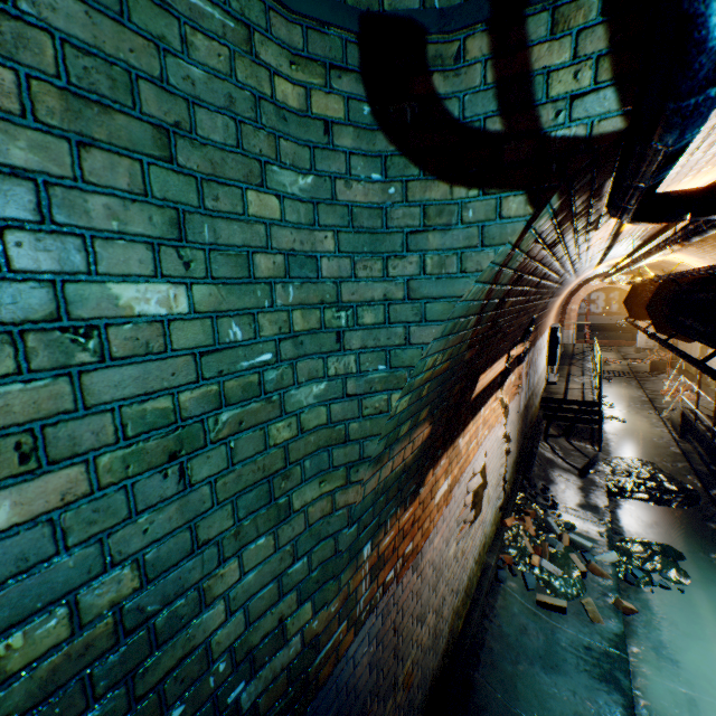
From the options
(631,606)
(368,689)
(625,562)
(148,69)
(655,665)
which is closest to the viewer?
(148,69)

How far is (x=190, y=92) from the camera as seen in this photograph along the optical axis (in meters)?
0.93

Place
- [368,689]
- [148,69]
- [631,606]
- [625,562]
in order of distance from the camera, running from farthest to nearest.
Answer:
[625,562] > [631,606] > [368,689] > [148,69]

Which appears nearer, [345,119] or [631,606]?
[345,119]

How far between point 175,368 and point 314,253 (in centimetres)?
63

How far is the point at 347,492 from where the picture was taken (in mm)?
1492

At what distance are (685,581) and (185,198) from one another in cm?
719

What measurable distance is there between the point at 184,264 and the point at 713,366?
15.8 metres

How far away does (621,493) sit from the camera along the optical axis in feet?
22.9

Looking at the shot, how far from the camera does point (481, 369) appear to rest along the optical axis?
324 cm

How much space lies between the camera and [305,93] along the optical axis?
47.9 inches

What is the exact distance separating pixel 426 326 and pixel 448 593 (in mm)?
2797

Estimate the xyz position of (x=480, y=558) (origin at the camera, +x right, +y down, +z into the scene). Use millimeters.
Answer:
(1458, 2391, 4262)

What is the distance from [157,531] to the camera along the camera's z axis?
90 centimetres

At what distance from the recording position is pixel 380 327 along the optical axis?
1.46 m

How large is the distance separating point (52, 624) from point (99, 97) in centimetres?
109

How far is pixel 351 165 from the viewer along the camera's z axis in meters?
1.32

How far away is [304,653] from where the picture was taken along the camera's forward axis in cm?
139

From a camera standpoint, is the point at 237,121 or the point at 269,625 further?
the point at 269,625

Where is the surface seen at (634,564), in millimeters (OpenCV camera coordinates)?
(3985, 2971, 5152)

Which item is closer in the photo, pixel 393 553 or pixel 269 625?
pixel 269 625

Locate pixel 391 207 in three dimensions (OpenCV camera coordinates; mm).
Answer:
(128, -582, 1385)

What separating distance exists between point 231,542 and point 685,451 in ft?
36.5
